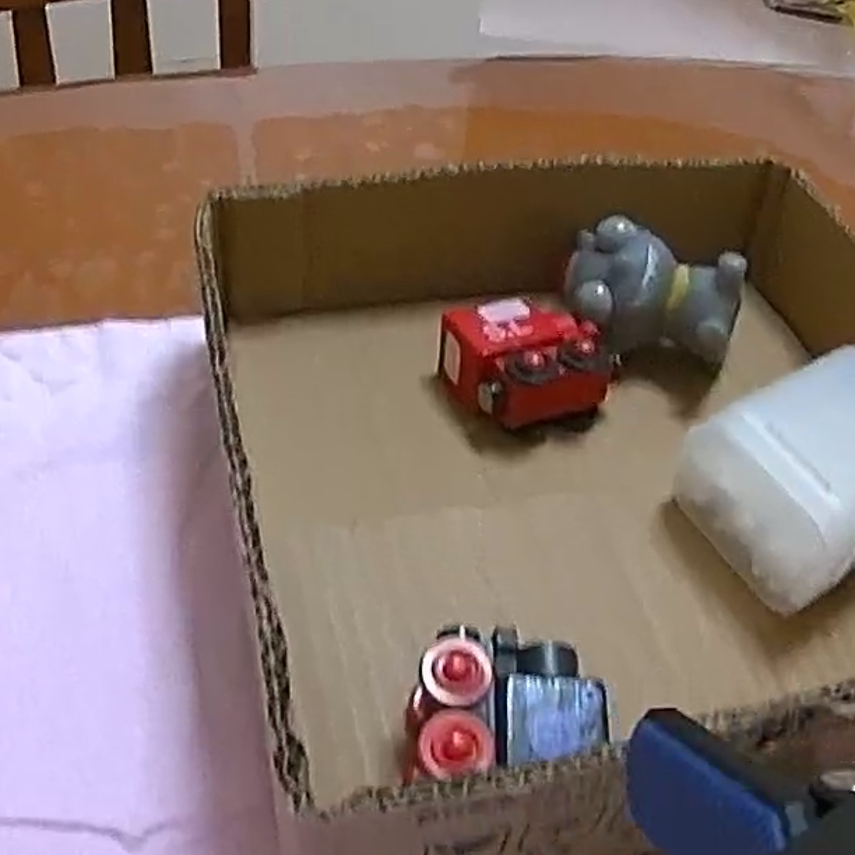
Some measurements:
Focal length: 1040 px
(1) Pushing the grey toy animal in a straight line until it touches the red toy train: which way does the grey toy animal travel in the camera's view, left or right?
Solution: left
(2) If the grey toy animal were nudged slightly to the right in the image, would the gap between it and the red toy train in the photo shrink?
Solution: no
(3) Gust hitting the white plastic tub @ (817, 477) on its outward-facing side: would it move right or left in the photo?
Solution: left
